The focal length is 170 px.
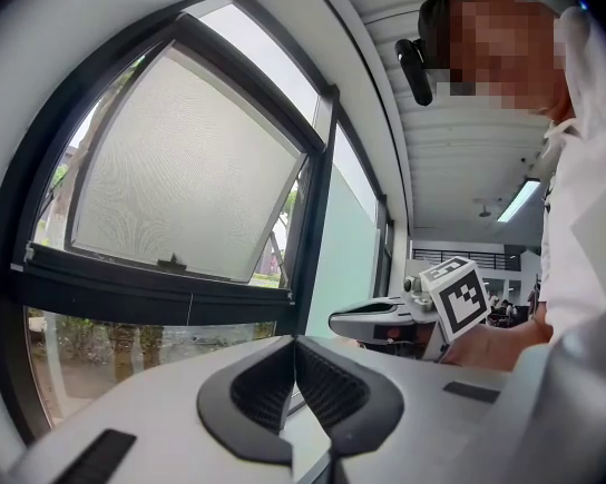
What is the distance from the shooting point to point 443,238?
3.23 metres

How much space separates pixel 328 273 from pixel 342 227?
1.283 ft

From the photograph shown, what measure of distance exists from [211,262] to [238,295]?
1.089 ft

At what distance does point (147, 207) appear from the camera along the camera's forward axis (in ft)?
1.52

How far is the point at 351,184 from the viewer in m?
1.50

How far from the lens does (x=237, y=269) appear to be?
0.81m

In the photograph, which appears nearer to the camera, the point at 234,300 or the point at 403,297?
the point at 403,297

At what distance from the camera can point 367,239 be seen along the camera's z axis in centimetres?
183.3

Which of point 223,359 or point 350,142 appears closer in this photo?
point 223,359

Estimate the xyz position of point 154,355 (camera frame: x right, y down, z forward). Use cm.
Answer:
(-54.7, 41.2, 40.5)

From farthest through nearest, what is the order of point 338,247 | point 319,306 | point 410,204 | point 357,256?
point 410,204, point 357,256, point 338,247, point 319,306

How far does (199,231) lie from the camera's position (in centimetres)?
63.3

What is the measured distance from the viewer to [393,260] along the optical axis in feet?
9.15

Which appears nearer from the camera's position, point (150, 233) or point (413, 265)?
point (150, 233)

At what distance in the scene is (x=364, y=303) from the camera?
237 mm

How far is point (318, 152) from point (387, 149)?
3.747 ft

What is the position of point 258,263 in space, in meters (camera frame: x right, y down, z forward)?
(-0.232, 0.110, 0.860)

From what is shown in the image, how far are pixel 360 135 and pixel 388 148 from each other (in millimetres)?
325

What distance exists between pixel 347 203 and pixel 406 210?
6.043 feet

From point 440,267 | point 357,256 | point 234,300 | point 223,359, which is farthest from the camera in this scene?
point 357,256

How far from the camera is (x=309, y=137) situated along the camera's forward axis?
2.457 feet

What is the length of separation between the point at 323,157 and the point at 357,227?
2.896 feet

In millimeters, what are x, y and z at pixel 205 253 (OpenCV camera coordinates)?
(-430, 44, 674)
